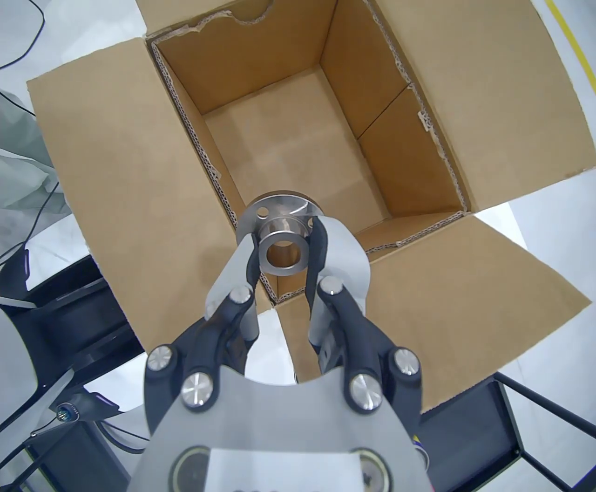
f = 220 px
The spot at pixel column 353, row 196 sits 373 mm from the camera.
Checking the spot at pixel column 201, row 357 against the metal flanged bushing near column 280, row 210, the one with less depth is the spot at pixel column 201, row 357.
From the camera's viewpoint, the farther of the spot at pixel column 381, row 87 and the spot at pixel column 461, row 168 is the spot at pixel column 381, row 87.
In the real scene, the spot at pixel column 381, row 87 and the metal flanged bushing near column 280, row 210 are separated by 246 mm, point to point.
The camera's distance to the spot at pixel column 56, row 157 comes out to 185 mm.
